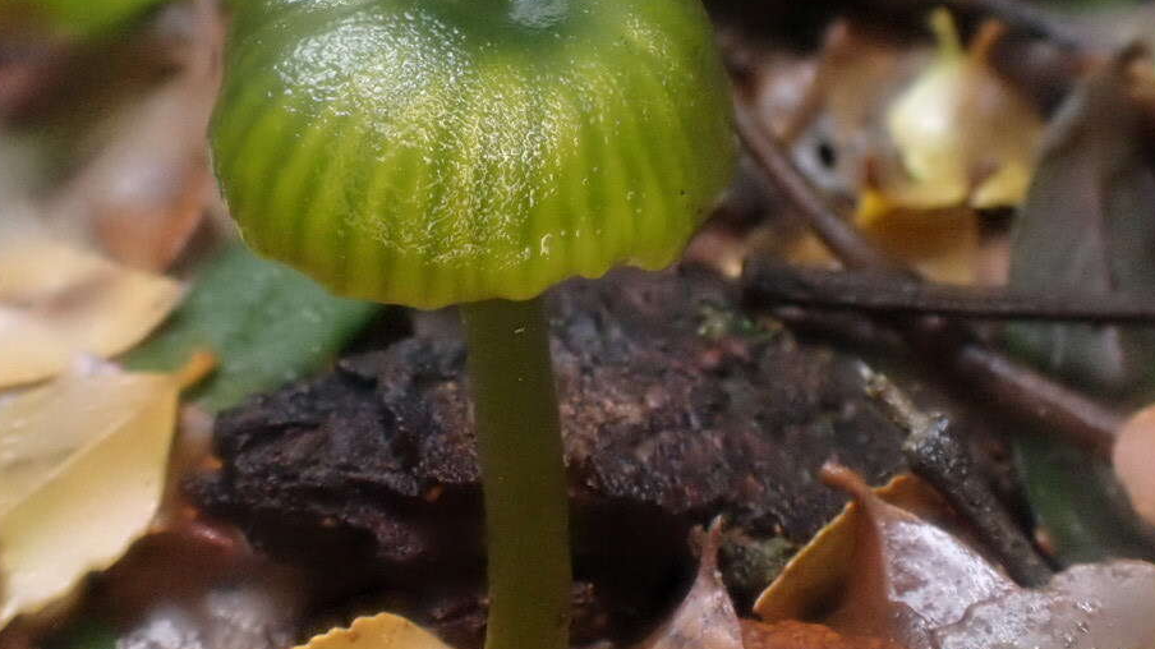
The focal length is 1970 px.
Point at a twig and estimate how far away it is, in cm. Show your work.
Position in the image: (958, 479)
Edge pixels: (866, 367), (1043, 584)
Apparent size = sqrt((1043 - 866)^2 + (584 - 367)^2) = 280 px
True size: about 1.1 cm
Depth = focal length * true size / apparent size = 1970 * 1.1 / 280 = 7.7 cm
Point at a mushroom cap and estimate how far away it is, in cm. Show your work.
Position in the image: (466, 93)
Edge pixels: (221, 93), (726, 88)
Apparent size = sqrt((726 - 221)^2 + (93 - 88)^2) = 505 px
True size: about 1.6 cm
Depth = focal length * true size / apparent size = 1970 * 1.6 / 505 = 6.2 cm
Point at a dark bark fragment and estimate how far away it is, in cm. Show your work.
Position in the image: (626, 455)
Edge pixels: (205, 500), (882, 415)
Apparent size = sqrt((882 - 205)^2 + (500 - 415)^2) = 682 px
True size: about 2.8 cm
Depth = focal length * true size / apparent size = 1970 * 2.8 / 682 = 8.1 cm
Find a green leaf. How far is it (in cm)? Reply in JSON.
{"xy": [1121, 363], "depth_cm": 8.7}
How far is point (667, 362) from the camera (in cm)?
8.4
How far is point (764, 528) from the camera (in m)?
0.079
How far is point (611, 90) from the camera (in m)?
0.063
